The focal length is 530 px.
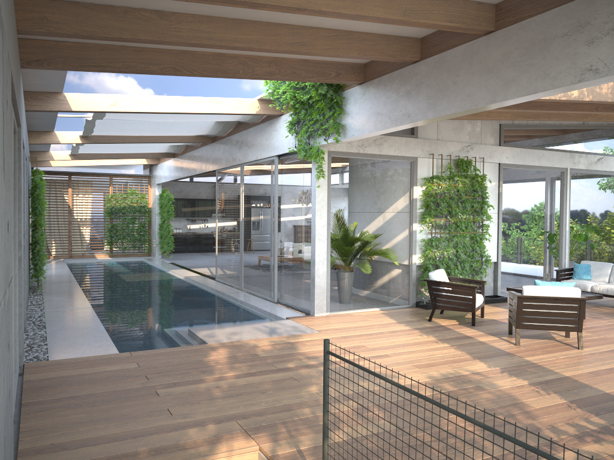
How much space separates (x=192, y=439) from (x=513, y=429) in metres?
2.40

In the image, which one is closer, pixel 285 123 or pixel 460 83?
pixel 460 83

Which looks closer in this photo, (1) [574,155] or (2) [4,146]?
(2) [4,146]

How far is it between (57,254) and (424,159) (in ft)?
48.6

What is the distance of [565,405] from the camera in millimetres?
4551

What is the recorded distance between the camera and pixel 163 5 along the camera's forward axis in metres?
4.69

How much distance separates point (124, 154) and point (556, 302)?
44.3ft

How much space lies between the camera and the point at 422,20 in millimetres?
4754

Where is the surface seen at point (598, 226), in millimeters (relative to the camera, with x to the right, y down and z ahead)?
(6408, -73, 11705)

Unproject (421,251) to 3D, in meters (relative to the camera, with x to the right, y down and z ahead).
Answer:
(2.04, 0.38, 9.47)

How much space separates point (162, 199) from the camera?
18942 mm

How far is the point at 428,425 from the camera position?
409 centimetres

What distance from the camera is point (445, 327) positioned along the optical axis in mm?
7726

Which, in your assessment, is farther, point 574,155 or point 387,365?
point 574,155

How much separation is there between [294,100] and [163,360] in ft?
14.2

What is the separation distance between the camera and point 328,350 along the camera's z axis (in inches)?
118

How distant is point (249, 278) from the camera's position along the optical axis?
36.4 feet

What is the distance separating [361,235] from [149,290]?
545cm

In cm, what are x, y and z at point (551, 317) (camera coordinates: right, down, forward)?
(304, 109, 662)

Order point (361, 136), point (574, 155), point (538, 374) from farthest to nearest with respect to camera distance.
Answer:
point (574, 155) > point (361, 136) > point (538, 374)

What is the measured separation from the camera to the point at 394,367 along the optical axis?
5.66m

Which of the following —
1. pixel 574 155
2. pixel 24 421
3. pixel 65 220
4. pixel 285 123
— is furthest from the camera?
pixel 65 220

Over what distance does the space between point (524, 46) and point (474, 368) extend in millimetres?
3253
